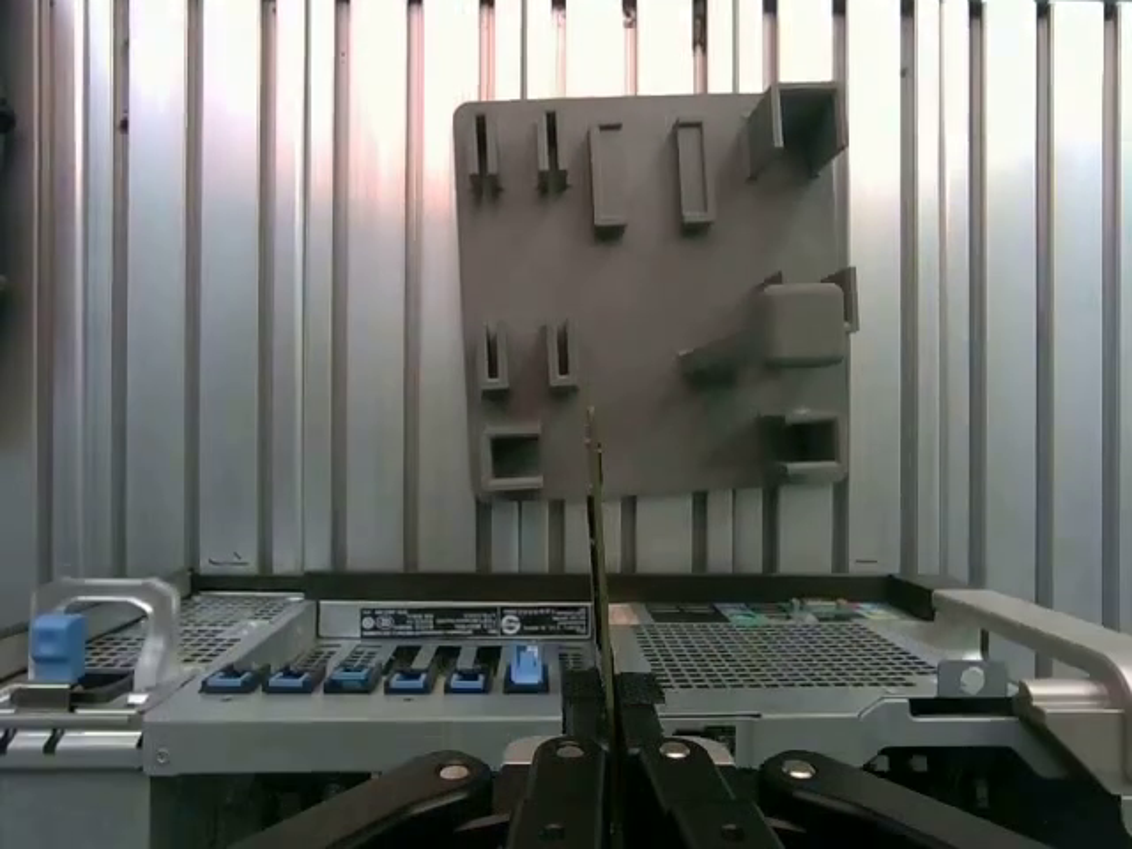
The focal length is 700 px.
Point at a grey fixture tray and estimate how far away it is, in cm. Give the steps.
Location: (655, 275)
Opposite edges: (647, 98), (669, 492)
Size in pixels = sqrt((669 - 647)^2 + (492 - 98)^2) = 395 px
Actual size ≈ 21.5 cm
Depth = focal length * actual size / size in pixels = 700 * 21.5 / 395 = 38.1 cm
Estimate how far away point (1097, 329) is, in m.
0.396
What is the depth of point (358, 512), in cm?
38.0
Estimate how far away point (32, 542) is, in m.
0.372
